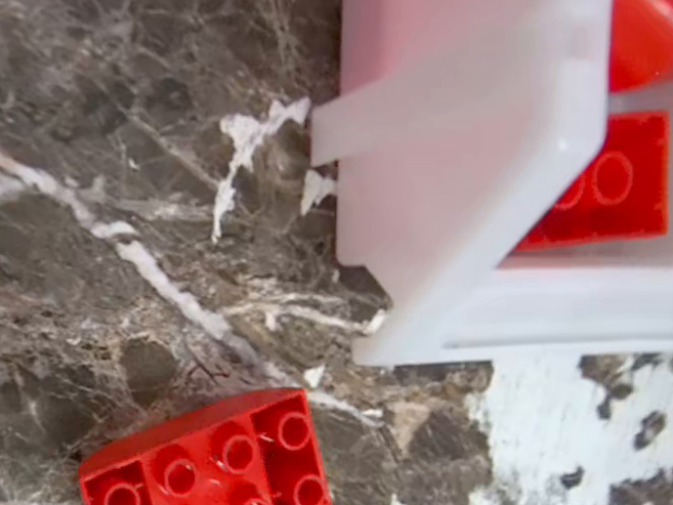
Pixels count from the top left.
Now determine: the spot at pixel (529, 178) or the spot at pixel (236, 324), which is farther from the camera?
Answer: the spot at pixel (236, 324)
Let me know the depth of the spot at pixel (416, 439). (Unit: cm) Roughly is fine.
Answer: 23 cm
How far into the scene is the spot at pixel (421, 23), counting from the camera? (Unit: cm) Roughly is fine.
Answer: 18 cm
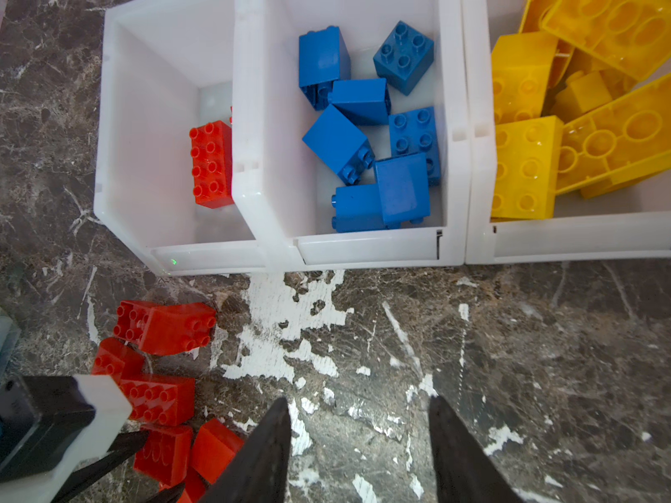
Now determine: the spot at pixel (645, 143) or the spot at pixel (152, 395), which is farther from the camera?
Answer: the spot at pixel (152, 395)
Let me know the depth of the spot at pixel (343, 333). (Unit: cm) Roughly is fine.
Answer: 22 cm
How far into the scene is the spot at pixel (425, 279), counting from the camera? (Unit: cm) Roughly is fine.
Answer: 21 cm
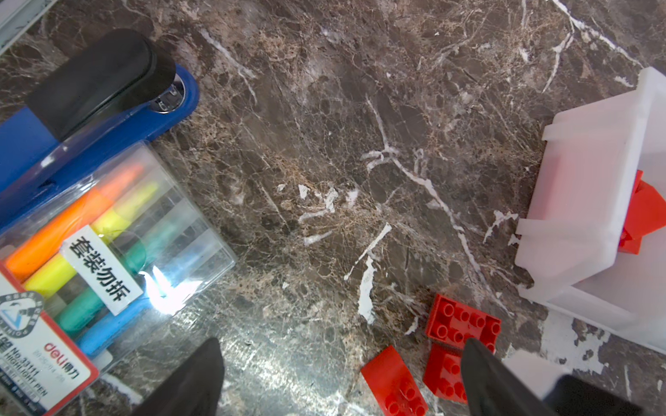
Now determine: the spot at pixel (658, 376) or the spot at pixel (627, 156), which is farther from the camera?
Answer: the spot at pixel (658, 376)
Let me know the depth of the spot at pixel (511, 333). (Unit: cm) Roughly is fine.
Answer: 27 cm
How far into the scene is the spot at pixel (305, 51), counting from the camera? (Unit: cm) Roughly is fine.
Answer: 22 cm
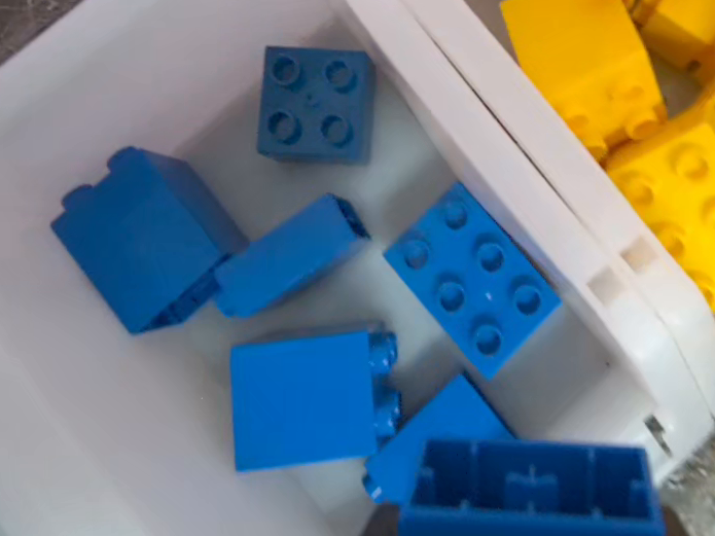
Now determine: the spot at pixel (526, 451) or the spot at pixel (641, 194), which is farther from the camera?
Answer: the spot at pixel (641, 194)
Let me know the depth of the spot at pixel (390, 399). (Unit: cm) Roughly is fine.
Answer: 22 cm
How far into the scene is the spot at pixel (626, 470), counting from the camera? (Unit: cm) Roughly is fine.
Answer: 9 cm
